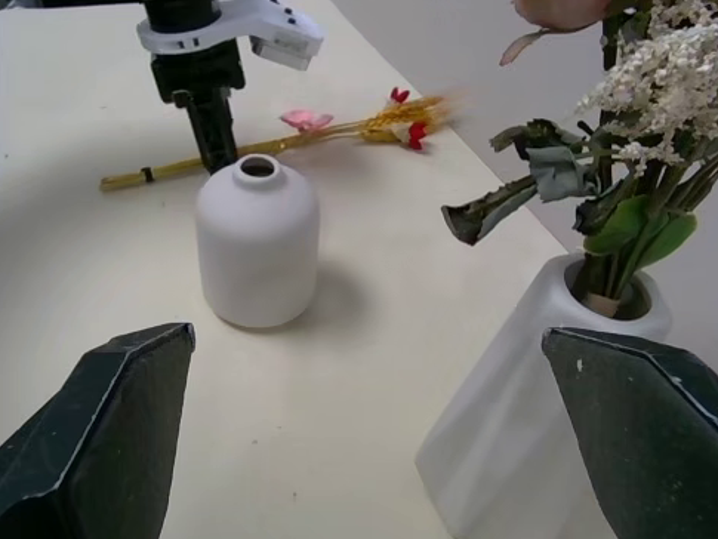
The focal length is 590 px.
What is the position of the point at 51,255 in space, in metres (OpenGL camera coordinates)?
(-0.204, 0.009, -0.373)

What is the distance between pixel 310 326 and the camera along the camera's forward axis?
35.8 cm

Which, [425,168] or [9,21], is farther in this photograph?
[9,21]

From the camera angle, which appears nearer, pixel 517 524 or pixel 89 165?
pixel 517 524

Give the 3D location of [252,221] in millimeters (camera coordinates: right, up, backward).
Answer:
(-55, 24, -296)

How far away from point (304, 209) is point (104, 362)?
0.25 metres

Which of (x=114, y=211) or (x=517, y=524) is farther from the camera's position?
(x=114, y=211)

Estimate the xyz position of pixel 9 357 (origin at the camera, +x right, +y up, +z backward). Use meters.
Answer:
(-0.196, -0.049, -0.313)

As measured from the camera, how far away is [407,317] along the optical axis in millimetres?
375

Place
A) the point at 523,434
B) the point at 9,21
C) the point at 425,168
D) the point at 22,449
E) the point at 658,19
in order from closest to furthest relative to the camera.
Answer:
1. the point at 22,449
2. the point at 658,19
3. the point at 523,434
4. the point at 425,168
5. the point at 9,21

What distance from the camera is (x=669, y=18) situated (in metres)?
0.15

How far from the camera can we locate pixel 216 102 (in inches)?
15.53

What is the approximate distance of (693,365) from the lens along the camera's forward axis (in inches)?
2.98

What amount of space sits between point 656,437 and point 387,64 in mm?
607

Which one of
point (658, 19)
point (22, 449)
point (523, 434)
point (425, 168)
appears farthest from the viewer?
point (425, 168)

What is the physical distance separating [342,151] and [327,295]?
0.17m

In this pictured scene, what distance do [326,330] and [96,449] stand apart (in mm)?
298

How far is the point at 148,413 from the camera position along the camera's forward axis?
0.08m

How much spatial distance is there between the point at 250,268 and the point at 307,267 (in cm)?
3.7

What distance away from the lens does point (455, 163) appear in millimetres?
514

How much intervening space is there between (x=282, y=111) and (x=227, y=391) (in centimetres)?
30.7

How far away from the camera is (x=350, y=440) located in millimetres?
306

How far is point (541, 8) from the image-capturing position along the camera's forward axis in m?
0.17
